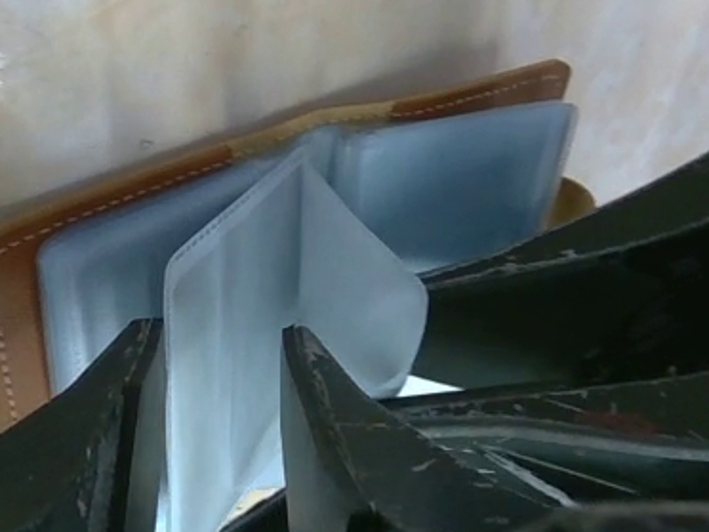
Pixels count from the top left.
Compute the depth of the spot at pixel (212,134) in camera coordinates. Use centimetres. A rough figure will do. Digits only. 16
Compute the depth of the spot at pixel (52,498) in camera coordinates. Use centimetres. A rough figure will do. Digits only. 7
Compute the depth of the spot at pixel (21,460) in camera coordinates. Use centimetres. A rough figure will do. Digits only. 8
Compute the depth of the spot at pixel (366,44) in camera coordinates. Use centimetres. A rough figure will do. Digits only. 19
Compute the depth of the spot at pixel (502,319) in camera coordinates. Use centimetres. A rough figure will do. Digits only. 19
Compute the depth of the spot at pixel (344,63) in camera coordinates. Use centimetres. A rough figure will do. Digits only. 18
